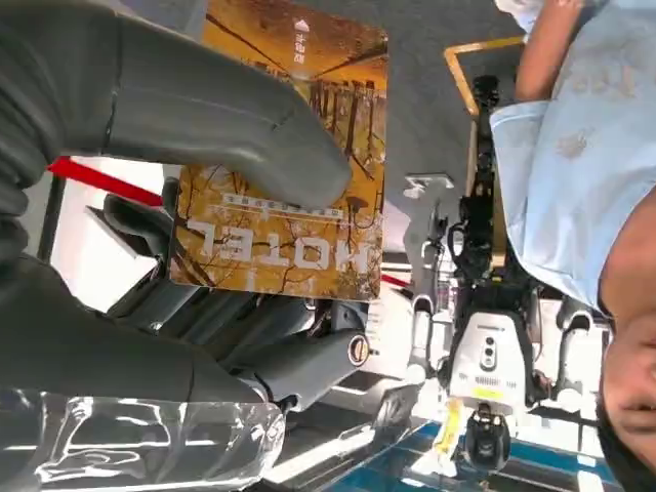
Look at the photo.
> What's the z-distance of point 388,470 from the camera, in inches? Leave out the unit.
156.6
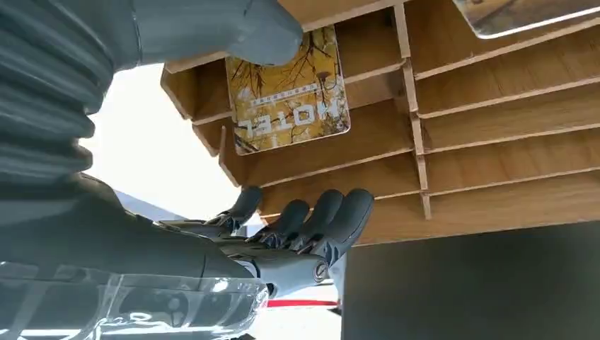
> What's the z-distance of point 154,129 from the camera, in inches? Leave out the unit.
12.6
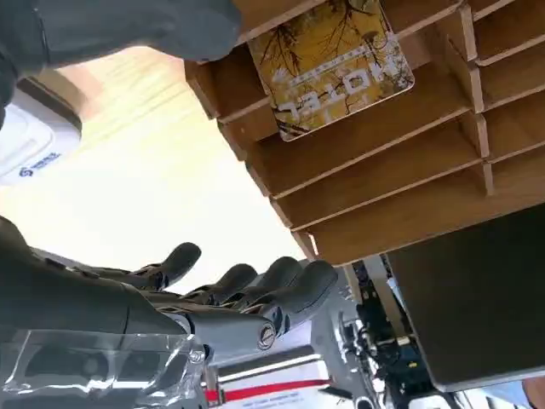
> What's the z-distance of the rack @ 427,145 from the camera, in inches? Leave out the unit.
8.0
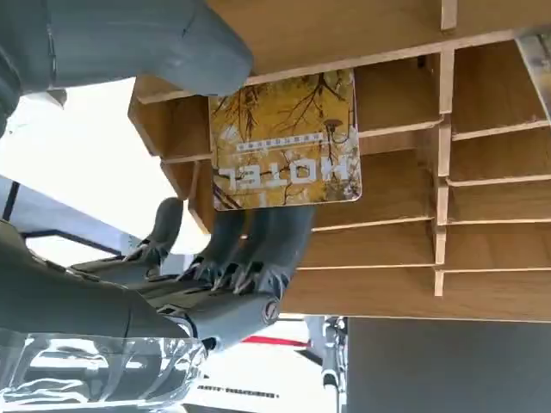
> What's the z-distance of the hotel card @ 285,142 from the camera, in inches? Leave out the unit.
5.4
